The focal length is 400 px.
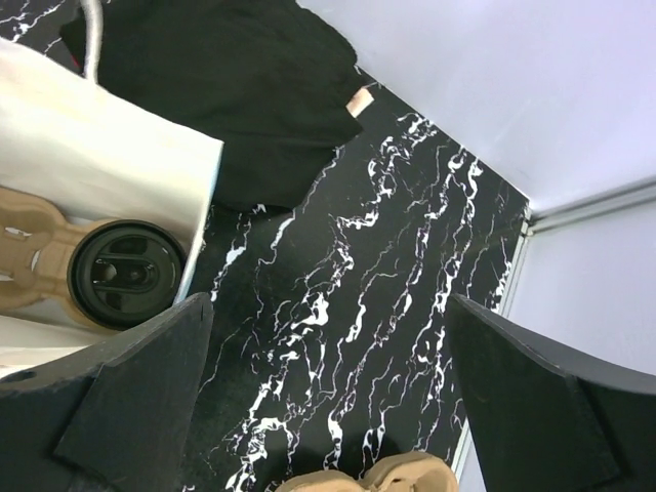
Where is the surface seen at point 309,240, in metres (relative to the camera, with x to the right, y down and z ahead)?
(-0.029, -0.013, 0.513)

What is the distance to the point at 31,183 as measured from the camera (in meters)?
0.348

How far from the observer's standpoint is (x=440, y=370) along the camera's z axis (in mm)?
552

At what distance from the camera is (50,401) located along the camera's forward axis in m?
0.063

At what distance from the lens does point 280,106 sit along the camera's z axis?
0.472 meters

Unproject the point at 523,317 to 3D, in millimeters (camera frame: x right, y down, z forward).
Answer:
(295, 103, 617)

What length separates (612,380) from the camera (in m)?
0.069

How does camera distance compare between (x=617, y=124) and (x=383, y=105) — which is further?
(x=383, y=105)

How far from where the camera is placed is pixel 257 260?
1.583ft

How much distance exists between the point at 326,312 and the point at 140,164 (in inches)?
11.76

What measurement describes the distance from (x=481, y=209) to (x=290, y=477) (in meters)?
0.471

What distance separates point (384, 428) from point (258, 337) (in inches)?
7.85

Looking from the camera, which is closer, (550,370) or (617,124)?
(550,370)

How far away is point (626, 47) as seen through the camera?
1.395 feet

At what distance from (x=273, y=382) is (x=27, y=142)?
1.071 ft

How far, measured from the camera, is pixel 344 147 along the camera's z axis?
0.563m

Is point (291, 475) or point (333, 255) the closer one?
point (291, 475)
